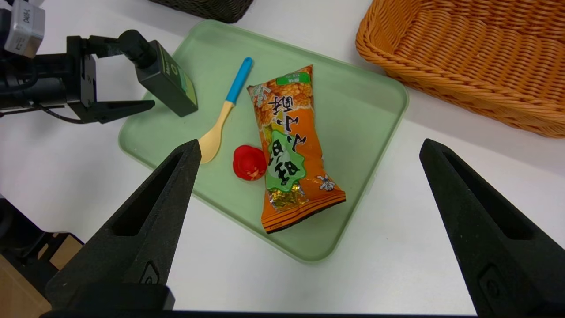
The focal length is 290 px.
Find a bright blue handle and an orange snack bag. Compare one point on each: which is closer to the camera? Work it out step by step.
Bright blue handle: pixel (248, 61), depth: about 44.1 cm
Orange snack bag: pixel (303, 192), depth: about 32.5 cm
Comparison: 32.5 < 44.1
Answer: orange snack bag
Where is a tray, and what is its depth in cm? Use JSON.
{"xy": [359, 97], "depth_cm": 39.9}
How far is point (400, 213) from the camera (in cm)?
34.2
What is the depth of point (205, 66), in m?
0.479
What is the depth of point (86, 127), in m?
0.494
